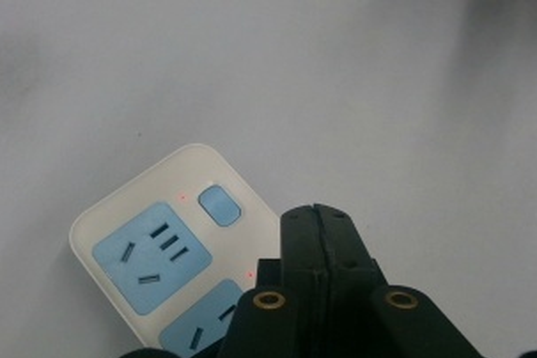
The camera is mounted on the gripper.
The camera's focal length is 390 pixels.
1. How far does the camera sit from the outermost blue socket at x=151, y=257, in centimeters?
14.8 cm
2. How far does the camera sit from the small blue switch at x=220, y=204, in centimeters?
16.0 cm
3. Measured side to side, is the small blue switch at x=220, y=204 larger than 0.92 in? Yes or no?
No
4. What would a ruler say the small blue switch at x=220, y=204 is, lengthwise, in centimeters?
1.9 cm
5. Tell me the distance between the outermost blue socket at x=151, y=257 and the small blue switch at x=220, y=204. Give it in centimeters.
3.4 cm
